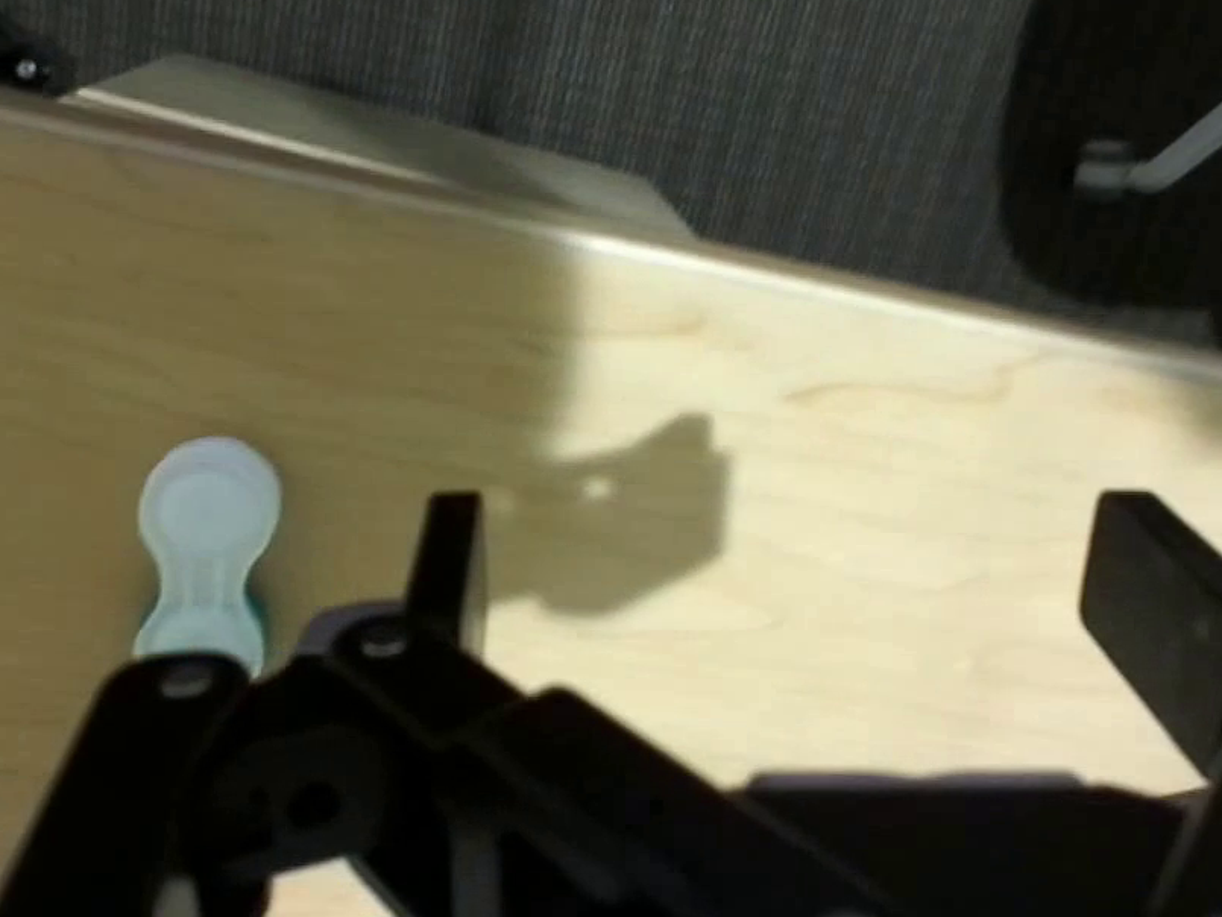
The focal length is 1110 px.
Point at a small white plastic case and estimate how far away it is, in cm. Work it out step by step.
Pixel: (208, 501)
Edge pixels: (147, 546), (258, 558)
Size in pixels = √((258 - 147)² + (558 - 546)²) = 112 px
Physical size ≈ 2.6 cm
Depth = focal length × physical size / size in pixels = 1110 × 2.6 / 112 = 25.8 cm
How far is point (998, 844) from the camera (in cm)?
8.9
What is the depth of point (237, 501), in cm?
26.4
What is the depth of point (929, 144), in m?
1.026
